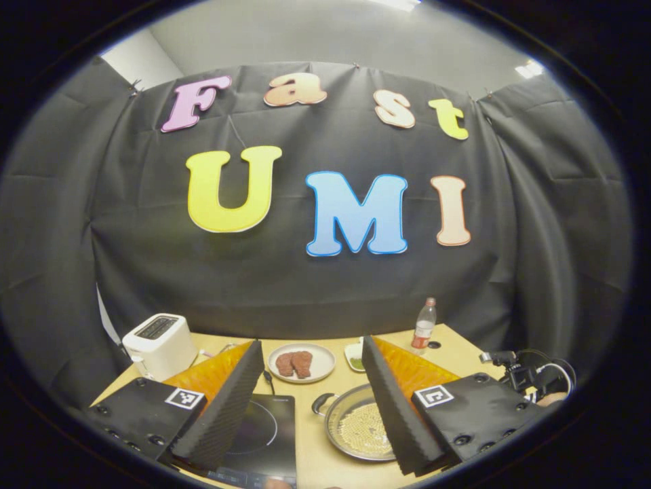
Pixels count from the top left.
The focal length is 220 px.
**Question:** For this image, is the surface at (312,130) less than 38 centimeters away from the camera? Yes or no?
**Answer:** no

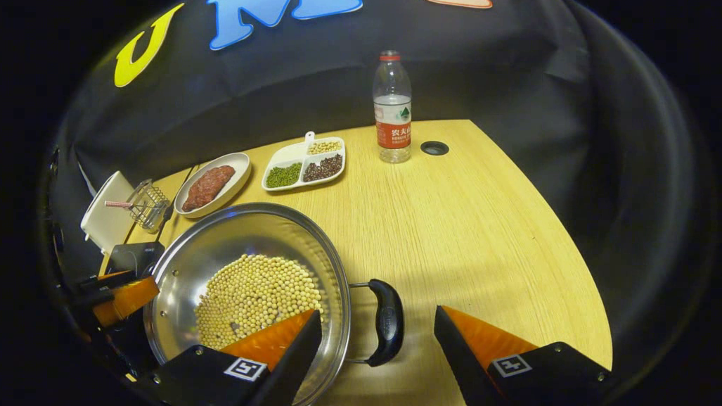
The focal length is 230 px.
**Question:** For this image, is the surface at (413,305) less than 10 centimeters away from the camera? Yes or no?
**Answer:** no

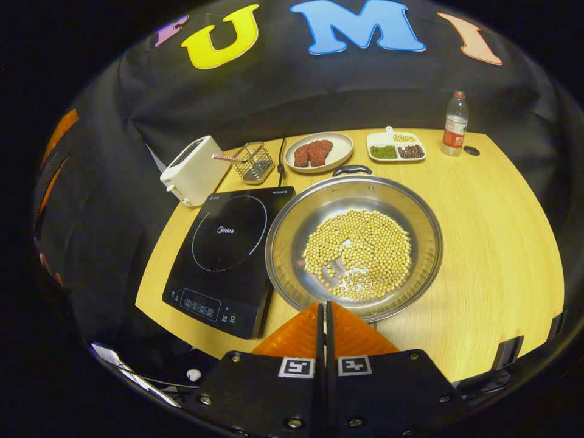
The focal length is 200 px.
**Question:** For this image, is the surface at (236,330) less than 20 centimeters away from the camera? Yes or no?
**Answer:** no

